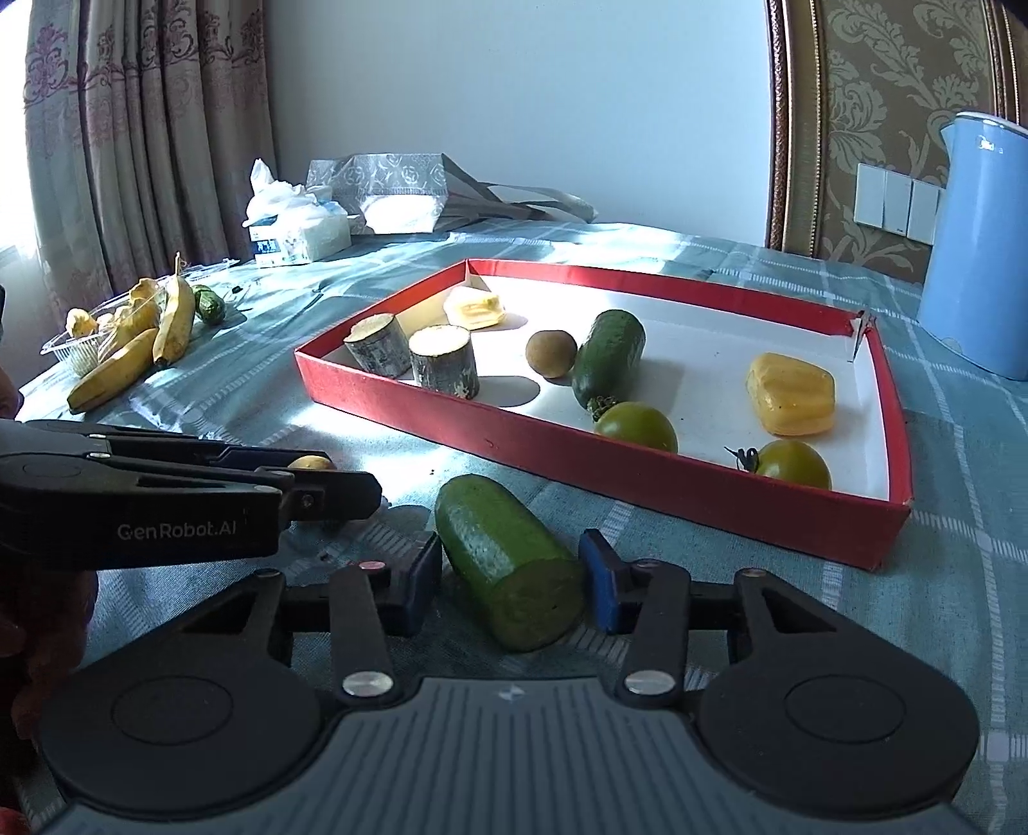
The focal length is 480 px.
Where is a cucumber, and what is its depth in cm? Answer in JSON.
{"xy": [522, 578], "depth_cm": 11.3}
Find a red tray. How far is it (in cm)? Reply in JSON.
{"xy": [854, 528], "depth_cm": 13.5}
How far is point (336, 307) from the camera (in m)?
0.40
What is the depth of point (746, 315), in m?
0.29
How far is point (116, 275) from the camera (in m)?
0.78
